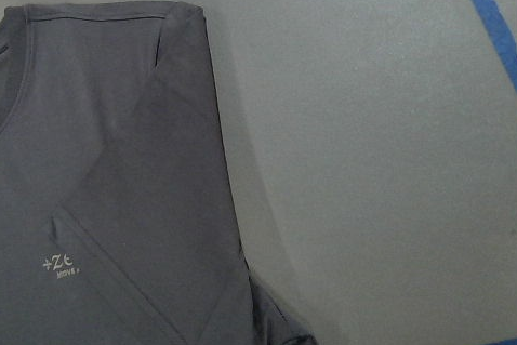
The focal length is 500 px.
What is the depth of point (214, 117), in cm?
32.3
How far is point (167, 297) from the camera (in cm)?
31.4
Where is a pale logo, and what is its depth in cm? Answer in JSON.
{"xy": [62, 265], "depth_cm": 35.1}
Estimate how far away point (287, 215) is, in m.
0.297
